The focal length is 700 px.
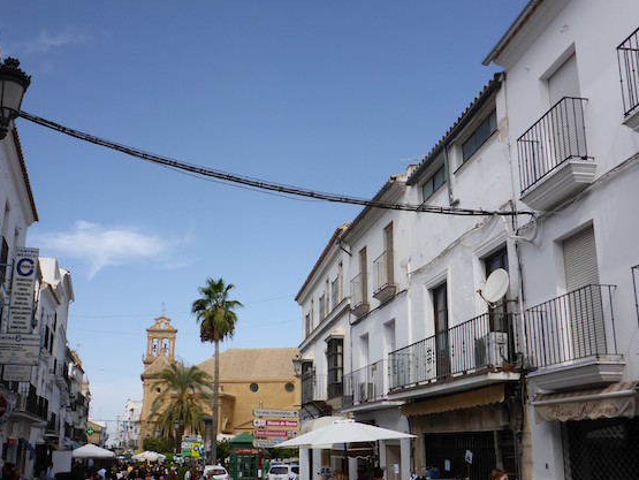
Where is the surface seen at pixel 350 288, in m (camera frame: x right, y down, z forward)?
(1.14, 1.79, 25.85)

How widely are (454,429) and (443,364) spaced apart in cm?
170

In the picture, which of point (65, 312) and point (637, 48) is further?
point (65, 312)

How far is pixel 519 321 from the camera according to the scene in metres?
13.4

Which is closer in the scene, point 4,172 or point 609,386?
point 609,386

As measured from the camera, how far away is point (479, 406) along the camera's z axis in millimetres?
14593

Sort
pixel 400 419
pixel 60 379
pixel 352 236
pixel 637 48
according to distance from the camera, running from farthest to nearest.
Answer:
pixel 60 379, pixel 352 236, pixel 400 419, pixel 637 48

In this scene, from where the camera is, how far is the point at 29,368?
22.4 m

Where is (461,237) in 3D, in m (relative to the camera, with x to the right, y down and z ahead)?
(3.25, -0.04, 16.31)

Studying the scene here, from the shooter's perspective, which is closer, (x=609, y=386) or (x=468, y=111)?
(x=609, y=386)

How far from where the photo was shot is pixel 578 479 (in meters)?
11.6

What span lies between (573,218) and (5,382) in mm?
16097

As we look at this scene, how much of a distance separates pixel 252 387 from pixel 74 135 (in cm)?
7262

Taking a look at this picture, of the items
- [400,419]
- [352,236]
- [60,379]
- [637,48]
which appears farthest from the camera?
[60,379]

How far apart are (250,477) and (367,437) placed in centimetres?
1050

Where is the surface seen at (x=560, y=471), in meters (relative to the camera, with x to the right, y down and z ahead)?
(4.05, 3.90, 11.87)

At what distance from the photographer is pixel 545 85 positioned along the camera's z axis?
13212 mm

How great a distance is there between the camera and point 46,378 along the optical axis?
35.4m

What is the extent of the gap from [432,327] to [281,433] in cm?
831

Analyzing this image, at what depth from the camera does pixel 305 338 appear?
3637 cm

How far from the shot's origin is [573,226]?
11727 millimetres

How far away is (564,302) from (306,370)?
2247 cm

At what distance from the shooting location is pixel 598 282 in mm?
11257
